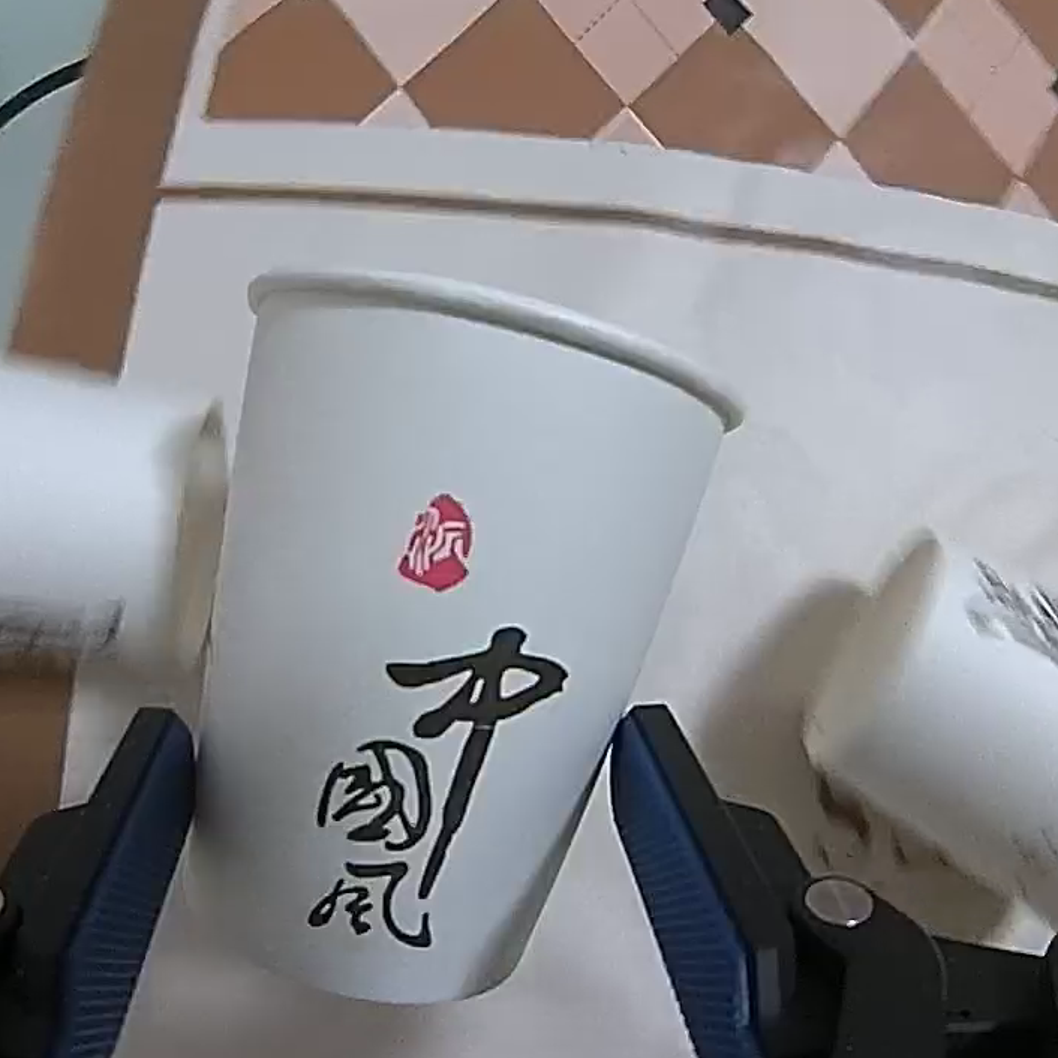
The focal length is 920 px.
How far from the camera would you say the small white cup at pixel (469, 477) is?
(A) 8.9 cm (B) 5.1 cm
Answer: (A) 8.9 cm
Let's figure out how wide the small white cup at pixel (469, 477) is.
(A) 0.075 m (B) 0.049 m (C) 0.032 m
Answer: (B) 0.049 m
